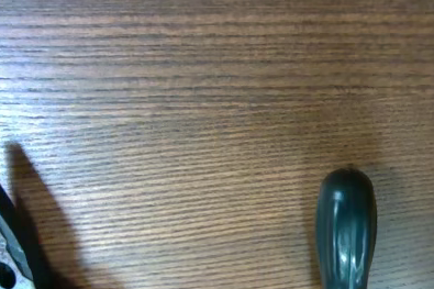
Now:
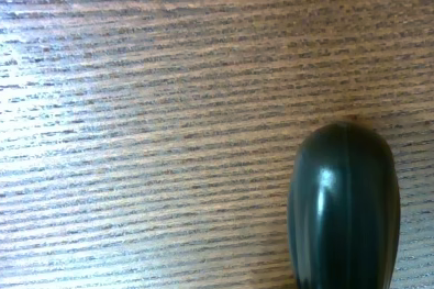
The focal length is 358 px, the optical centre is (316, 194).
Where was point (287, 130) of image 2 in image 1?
[313, 171]
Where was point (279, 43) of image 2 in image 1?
[311, 124]
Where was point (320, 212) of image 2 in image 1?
[334, 216]
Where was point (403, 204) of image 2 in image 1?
[379, 215]
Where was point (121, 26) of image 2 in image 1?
[226, 114]
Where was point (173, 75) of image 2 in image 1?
[251, 140]
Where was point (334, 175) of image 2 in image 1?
[342, 195]
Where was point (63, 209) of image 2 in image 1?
[174, 216]
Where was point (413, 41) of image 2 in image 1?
[382, 125]
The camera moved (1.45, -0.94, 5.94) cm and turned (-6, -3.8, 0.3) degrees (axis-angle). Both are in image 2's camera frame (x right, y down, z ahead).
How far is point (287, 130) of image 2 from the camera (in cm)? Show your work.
Match in image 1: (313, 171)
Lens distortion: small
Corrected for the turn = (313, 171) rotated by (6, 3.8, -0.3) degrees = (337, 133)
Shift in x = 337 - 287 = 50 px
Pixels from centre = 337 - 316 = 21 px
Depth = (focal length * move right - pixels from centre * move ahead) / shift = (358 * 1.45 - 21 * 5.94) / 50 = (519.1 - 124.74) / 50 = 394.36 / 50 = 7.9 cm
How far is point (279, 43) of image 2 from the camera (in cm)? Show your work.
Match in image 1: (311, 124)
Lens distortion: small
Corrected for the turn = (311, 124) rotated by (6, 3.8, -0.3) degrees = (334, 84)
Shift in x = 334 - 279 = 55 px
Pixels from centre = 334 - 316 = 18 px
Depth = (focal length * move right - pixels from centre * move ahead) / shift = (358 * 1.45 - 18 * 5.94) / 55 = (519.1 - 106.92) / 55 = 412.18 / 55 = 7.5 cm
